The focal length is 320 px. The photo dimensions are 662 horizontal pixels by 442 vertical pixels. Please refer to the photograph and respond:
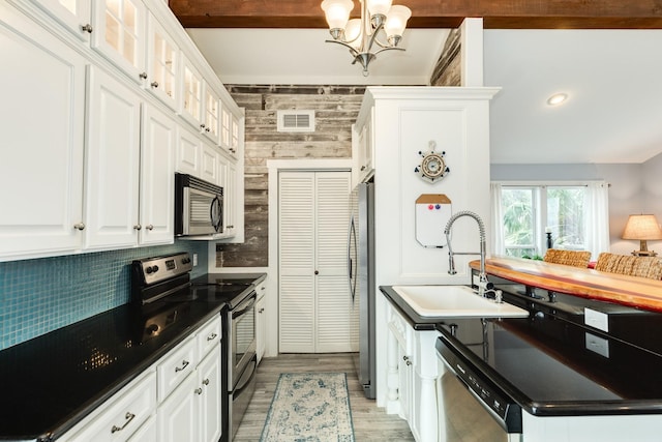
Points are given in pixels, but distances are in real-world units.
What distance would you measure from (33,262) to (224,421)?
1.42 meters

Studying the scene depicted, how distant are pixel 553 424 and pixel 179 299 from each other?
6.95 ft

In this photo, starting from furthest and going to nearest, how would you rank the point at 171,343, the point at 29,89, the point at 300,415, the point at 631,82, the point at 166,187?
the point at 631,82, the point at 300,415, the point at 166,187, the point at 171,343, the point at 29,89

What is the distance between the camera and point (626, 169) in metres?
5.88

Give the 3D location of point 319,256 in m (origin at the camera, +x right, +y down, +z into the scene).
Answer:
(-0.13, 0.40, 3.67)

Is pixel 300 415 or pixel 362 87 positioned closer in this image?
pixel 300 415

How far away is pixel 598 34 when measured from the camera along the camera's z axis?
9.62ft

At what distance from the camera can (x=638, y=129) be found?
15.3 feet

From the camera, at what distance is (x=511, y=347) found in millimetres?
1252

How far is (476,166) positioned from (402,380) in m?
1.69

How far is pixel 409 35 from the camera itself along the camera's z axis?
9.75 ft

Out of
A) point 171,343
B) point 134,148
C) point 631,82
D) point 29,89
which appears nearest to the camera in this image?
point 29,89

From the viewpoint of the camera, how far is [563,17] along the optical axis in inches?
104

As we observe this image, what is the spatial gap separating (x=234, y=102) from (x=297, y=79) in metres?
0.81

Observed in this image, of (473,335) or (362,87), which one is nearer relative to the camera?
(473,335)

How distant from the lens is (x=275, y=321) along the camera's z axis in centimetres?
361

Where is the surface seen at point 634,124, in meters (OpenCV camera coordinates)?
(4.21, -1.34, 4.50)

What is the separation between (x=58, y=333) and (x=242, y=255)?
7.05ft

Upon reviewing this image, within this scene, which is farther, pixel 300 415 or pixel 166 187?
pixel 300 415

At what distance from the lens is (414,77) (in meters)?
3.60

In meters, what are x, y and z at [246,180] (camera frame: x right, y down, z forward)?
(-0.94, -0.45, 3.63)

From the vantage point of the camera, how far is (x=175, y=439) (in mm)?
1423

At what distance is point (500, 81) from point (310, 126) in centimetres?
207
